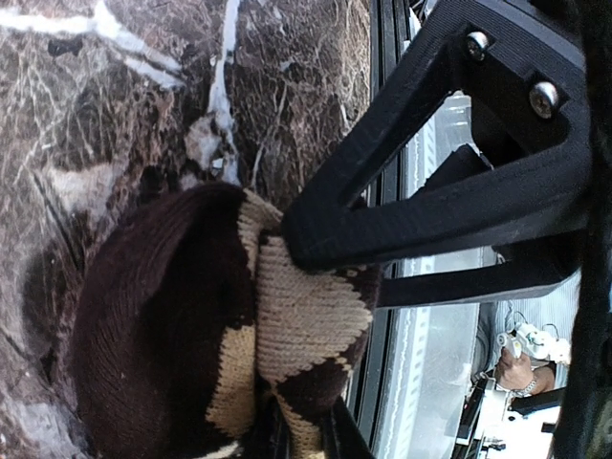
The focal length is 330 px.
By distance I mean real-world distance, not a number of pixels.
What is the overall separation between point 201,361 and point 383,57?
0.678ft

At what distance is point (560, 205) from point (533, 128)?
0.025 meters

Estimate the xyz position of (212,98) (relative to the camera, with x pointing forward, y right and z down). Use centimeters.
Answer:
(8.6, -2.4, -3.8)

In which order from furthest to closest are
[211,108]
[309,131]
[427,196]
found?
[309,131] > [211,108] > [427,196]

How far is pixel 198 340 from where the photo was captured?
66 mm

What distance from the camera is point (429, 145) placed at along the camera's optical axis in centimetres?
24.9

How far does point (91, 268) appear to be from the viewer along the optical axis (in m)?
0.060

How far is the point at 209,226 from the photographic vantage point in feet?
0.238

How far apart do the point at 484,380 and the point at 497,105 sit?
0.934 metres

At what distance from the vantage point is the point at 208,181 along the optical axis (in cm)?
8.6

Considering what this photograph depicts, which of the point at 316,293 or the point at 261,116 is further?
the point at 261,116

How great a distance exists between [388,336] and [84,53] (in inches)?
7.75

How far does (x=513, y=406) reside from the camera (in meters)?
0.684

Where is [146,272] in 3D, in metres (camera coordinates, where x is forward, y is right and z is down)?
(0.062, -0.031, 0.008)

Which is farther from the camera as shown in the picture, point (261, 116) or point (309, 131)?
point (309, 131)

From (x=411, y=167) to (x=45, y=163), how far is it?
0.209 meters

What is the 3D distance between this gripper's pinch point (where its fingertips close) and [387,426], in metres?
0.138

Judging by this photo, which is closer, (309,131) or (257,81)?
(257,81)

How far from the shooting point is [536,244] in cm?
9.6

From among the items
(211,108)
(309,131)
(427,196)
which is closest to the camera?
(427,196)

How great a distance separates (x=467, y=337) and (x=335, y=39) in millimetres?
463

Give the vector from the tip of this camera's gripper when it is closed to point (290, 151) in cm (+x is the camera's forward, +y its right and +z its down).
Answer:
(2.4, -0.5, -8.0)

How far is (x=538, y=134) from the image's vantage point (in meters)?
0.061

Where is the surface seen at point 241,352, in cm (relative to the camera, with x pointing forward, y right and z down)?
(7.2, -1.3, 2.8)

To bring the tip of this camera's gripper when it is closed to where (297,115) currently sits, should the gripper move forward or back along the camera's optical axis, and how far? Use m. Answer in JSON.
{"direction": "forward", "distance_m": 0.027}

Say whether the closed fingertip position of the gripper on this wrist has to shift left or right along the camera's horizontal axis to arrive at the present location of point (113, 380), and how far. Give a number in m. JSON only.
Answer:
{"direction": "left", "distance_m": 0.039}

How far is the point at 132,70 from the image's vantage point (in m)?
0.066
